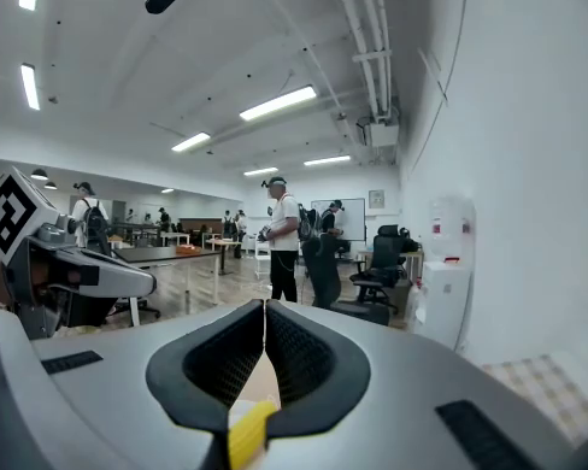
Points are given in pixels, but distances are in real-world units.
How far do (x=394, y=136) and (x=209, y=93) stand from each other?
7.930 ft

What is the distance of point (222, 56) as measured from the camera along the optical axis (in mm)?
1170

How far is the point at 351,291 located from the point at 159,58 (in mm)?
3487

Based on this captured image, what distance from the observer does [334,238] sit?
4.195ft

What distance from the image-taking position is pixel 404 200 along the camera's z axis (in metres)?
2.57

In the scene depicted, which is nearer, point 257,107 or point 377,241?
point 257,107

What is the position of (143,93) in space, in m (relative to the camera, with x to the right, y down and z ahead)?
(-1.913, -1.770, 1.391)

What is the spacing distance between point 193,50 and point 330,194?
299.1 centimetres

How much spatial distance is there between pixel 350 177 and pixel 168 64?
3205 millimetres

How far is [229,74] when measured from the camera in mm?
1410

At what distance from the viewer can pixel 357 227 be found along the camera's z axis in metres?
2.52

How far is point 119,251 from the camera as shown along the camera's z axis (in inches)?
47.05

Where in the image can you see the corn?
(248, 438)

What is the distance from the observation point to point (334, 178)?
3249 mm

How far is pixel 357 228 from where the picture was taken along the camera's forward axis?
99.23 inches

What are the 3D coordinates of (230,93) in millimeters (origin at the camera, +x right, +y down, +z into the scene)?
(-744, -1714, 1691)

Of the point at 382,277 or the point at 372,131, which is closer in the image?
the point at 382,277

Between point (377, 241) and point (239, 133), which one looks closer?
point (377, 241)
